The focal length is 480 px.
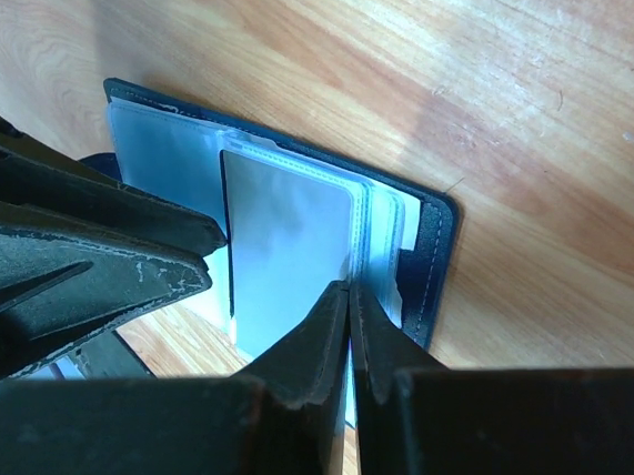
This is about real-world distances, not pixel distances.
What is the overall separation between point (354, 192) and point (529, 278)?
0.052m

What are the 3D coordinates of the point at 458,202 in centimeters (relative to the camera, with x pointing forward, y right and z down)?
(12.0, 3.6, -0.9)

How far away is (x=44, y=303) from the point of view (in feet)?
0.525

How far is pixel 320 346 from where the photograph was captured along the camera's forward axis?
0.301ft

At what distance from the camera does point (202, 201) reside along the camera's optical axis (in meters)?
0.187

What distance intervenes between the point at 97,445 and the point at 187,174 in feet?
0.534

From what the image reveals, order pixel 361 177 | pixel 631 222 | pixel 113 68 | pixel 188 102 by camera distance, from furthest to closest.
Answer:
pixel 113 68 → pixel 188 102 → pixel 361 177 → pixel 631 222

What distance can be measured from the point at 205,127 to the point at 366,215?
0.069m

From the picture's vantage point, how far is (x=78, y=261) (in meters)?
0.151

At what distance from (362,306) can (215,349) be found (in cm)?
15.5

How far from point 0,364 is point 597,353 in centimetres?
18.0

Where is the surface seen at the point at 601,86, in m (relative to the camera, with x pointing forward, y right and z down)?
(0.087, 0.055, -0.029)

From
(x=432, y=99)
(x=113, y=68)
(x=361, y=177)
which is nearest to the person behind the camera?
(x=432, y=99)

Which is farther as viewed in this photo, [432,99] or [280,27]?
[280,27]

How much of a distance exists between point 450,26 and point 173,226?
0.373 ft

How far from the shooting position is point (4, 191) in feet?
0.541

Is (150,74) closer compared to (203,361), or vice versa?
(150,74)

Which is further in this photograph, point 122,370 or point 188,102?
point 122,370

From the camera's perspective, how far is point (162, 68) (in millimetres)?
185

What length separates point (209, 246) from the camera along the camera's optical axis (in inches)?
6.96

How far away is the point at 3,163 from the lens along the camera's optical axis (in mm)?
161

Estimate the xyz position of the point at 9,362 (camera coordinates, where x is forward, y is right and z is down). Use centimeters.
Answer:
(16.4, -10.1, 4.1)

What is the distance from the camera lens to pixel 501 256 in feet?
0.384
